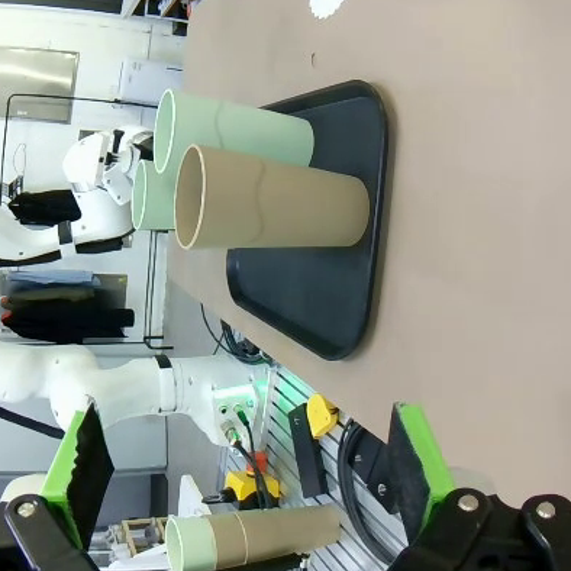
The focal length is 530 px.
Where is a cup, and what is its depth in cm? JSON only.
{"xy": [238, 200], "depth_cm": 39.6}
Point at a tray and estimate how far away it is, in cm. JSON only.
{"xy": [309, 292], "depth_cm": 55.1}
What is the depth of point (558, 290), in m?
0.271
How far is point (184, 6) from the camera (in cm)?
333.5
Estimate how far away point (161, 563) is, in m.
0.913
